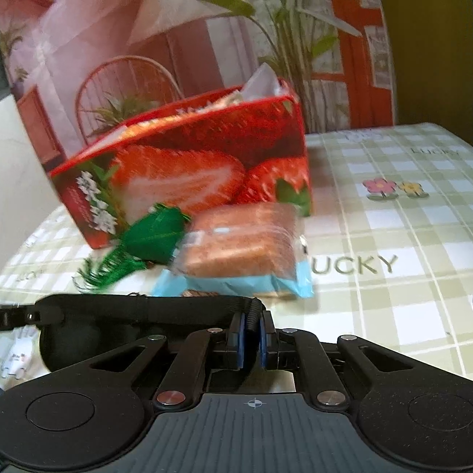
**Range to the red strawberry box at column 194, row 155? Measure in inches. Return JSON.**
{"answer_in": 10}

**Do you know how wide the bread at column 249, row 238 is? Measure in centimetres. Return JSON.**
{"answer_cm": 10}

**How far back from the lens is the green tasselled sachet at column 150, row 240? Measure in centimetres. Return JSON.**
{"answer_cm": 25}

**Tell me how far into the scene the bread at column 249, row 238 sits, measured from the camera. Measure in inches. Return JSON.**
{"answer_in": 8}

